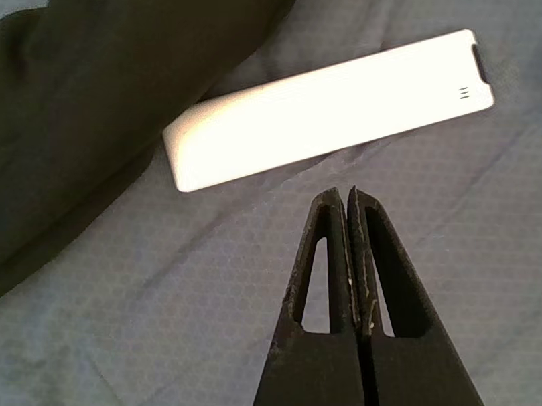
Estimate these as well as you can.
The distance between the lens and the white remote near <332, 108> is 252 millimeters.
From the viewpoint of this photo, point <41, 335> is 243 millimeters away.
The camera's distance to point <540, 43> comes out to 256 millimeters.
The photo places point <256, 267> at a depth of 240 millimeters.
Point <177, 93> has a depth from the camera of 242 millimeters.
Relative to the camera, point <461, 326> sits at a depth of 233 millimeters.
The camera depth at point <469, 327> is 233 millimeters.
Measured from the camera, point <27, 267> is 242 millimeters away.
